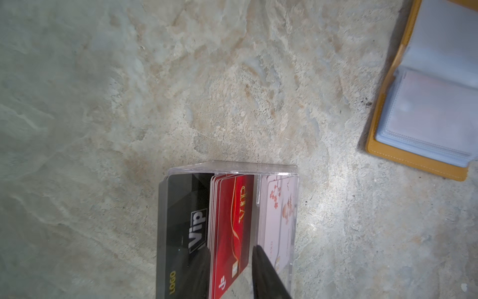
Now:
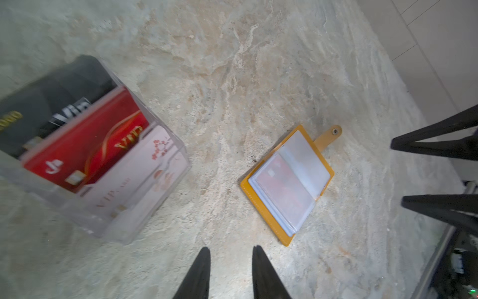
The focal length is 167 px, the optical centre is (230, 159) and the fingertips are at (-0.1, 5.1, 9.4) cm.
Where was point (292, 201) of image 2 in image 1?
[454, 121]
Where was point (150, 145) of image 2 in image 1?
[269, 202]
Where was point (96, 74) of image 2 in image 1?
[180, 186]
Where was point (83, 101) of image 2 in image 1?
[193, 215]
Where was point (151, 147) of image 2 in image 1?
[271, 202]
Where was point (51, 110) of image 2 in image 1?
[183, 247]
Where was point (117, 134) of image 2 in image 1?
[235, 212]
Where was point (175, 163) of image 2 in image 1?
[288, 186]
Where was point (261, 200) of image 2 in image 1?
[404, 150]
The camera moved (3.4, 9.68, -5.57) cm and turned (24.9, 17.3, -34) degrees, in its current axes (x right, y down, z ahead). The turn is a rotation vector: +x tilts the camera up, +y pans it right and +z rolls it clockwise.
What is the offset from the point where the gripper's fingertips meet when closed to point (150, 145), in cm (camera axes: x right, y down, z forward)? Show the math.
Same point in image 1: (269, 202)
Lens distortion: small
With the camera's turn undone = (269, 202) rotated by (-24.9, -17.3, 34) degrees = (159, 295)
Parallax in y = 295 − 145 = 150 px
Pixels from centre = 295 − 159 = 136 px
Depth = (focal length × move down − pixels from centre × move ahead) ÷ parallax = (167 × 9.68 − 136 × (-5.57)) ÷ 150 = (1616.56 − (-757.52)) ÷ 150 = 2374.08 ÷ 150 = 15.8 cm
Right of the camera = (x − centre x) × depth ÷ focal length = (150 − 230) × 15.8 ÷ 167 = -7.6 cm
Down from the camera = (y − centre y) × depth ÷ focal length = (145 − 159) × 15.8 ÷ 167 = -1.3 cm
Offset = (right, down, depth) − fingertips = (-7.6, -1.3, 15.8) − (-0.1, 5.1, 9.4) = (-7.5, -6.4, 6.4) cm
Would the fingertips close on that exact spot? no
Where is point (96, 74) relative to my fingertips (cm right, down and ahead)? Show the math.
Same point in image 1: (180, 186)
Lens distortion: small
With the camera's turn undone = (180, 186) rotated by (-24.9, -17.3, 34) degrees = (72, 214)
Parallax in y = 214 − 74 = 140 px
Pixels from centre = 214 − 159 = 55 px
Depth = (focal length × move down − pixels from centre × move ahead) ÷ parallax = (167 × 9.68 − 55 × (-5.57)) ÷ 140 = (1616.56 − (-306.35)) ÷ 140 = 1922.91 ÷ 140 = 13.7 cm
Right of the camera ≈ -11.0 cm
Down from the camera ≈ -6.6 cm
Offset = (right, down, depth) − fingertips = (-11.0, -6.6, 13.7) − (-0.1, 5.1, 9.4) = (-10.9, -11.7, 4.3) cm
Would the fingertips close on that exact spot? no
